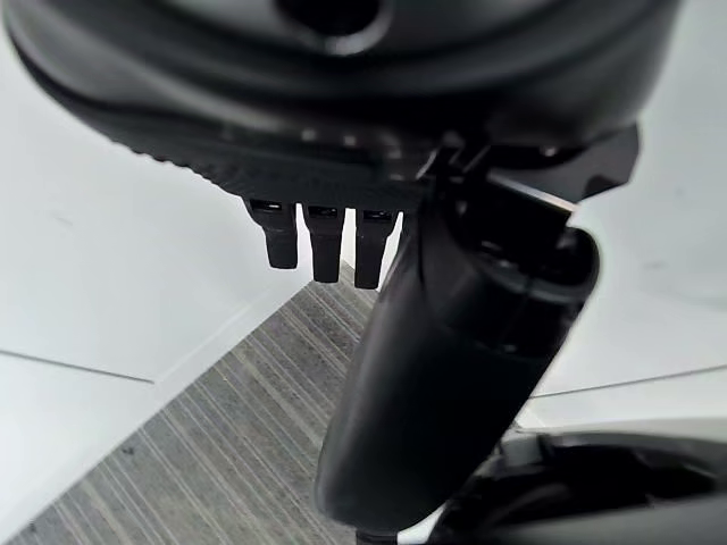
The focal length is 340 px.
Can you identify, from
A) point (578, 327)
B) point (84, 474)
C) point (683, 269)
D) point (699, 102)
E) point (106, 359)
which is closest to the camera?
point (699, 102)

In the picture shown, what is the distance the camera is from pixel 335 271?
0.17m

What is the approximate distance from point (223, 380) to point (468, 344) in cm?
70.4

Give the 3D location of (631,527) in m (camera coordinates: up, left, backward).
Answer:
(-0.043, -0.045, -0.061)

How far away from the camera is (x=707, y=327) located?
0.21 metres

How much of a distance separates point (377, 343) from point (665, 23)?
3.80 inches

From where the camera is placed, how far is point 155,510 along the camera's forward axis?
0.59m

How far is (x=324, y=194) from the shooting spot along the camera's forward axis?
0.238ft

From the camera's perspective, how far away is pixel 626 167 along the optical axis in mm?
61

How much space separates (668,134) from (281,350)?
654 mm

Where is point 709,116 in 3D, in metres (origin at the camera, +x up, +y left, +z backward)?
(0.068, -0.133, -0.137)

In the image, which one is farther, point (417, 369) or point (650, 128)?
point (650, 128)

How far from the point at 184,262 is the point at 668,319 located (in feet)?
1.73

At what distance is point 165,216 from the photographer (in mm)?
401

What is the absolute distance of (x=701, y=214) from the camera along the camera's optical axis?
0.550ft

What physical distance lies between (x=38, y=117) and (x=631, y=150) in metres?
0.36

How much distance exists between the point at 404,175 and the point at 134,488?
78.9cm

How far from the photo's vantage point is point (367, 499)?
0.08 meters

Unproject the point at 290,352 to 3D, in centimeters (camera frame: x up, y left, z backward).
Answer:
(-13.4, 17.4, -68.7)

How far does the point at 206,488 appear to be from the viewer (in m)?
0.60

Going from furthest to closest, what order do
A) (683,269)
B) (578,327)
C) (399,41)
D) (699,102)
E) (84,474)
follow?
(84,474) > (578,327) > (683,269) > (699,102) > (399,41)

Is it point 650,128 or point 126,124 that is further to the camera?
point 650,128

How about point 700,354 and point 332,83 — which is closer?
point 332,83
